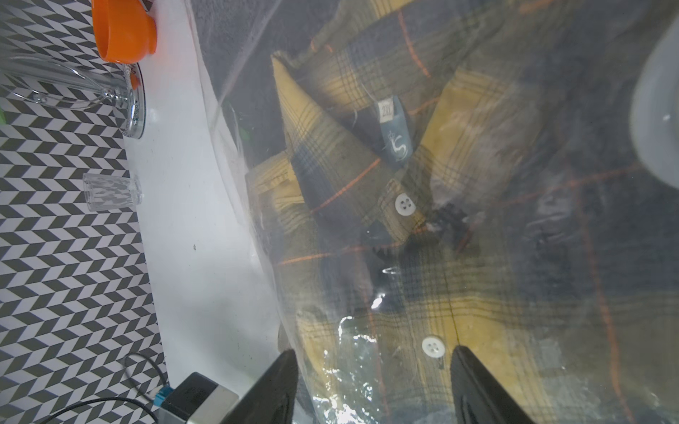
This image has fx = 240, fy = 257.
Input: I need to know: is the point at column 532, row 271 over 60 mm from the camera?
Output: yes
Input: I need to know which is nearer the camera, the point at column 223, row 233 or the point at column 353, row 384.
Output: the point at column 353, row 384
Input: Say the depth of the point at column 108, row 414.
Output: 574 mm
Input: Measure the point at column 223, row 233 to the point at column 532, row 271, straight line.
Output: 335 mm
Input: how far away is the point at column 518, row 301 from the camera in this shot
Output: 102 mm
